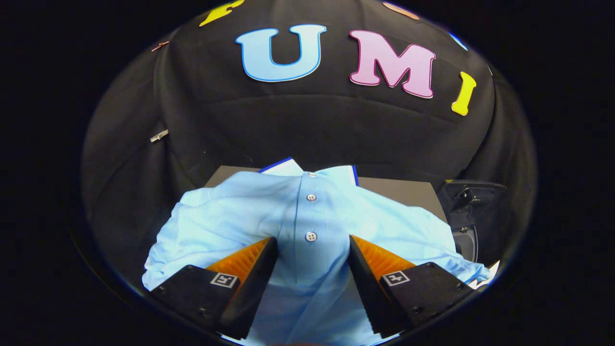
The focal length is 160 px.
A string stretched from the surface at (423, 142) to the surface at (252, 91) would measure 38.7 inches.
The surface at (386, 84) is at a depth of 21.3 inches.
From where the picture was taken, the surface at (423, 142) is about 29.8 inches away.
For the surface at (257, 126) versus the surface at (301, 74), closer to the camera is the surface at (301, 74).
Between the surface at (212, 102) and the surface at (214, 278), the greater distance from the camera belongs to the surface at (212, 102).
